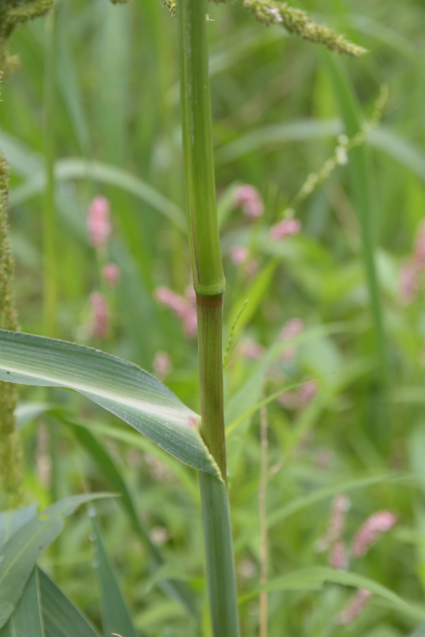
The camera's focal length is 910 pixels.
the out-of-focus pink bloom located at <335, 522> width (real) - 0.009m
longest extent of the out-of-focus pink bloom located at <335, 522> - 0.034m
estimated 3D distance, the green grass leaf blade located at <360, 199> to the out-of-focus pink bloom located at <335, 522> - 0.184m
